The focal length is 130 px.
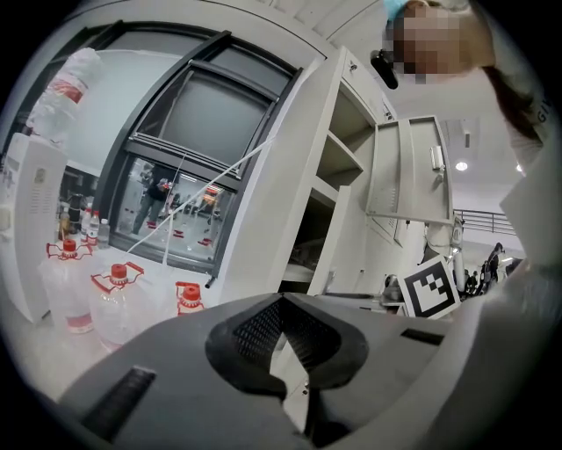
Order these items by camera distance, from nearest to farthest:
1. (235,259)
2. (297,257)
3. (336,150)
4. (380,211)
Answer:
(380,211) < (336,150) < (235,259) < (297,257)

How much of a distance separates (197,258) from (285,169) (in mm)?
918

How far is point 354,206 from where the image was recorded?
0.356 meters

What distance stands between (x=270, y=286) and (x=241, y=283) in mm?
170

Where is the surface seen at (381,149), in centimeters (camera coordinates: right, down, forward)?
(38.6, -28.9, 40.1)

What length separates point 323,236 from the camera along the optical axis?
55.0 centimetres

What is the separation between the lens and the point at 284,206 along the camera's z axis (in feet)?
0.965

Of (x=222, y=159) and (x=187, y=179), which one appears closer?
(x=187, y=179)

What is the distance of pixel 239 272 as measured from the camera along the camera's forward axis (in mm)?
428

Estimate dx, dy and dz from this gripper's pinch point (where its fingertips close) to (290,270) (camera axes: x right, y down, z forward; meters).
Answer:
(0.018, 0.082, 0.270)

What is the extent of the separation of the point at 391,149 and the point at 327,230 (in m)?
0.407

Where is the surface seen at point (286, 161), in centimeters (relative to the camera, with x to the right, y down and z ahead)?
(1.6, -19.0, 37.5)

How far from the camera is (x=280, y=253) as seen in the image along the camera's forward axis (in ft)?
0.848

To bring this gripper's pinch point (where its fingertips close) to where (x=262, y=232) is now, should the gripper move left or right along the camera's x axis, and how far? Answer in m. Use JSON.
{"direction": "left", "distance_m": 0.060}

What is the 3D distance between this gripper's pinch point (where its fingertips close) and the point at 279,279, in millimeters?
163

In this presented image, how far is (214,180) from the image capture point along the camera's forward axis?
547mm

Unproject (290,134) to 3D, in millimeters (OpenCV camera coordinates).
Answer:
(32, -332, 437)

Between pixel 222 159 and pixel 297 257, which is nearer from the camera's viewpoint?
pixel 297 257

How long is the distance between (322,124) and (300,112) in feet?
0.801

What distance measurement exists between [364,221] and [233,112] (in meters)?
1.246

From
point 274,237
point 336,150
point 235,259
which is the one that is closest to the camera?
point 274,237

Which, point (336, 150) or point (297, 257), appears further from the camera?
point (297, 257)

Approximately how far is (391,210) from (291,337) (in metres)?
0.431

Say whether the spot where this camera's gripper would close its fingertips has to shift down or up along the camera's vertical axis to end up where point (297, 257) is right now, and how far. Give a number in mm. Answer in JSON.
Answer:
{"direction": "down", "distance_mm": 88}

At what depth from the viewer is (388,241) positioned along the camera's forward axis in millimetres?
518

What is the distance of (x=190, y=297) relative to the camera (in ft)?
1.315

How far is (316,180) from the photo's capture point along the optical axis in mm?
282
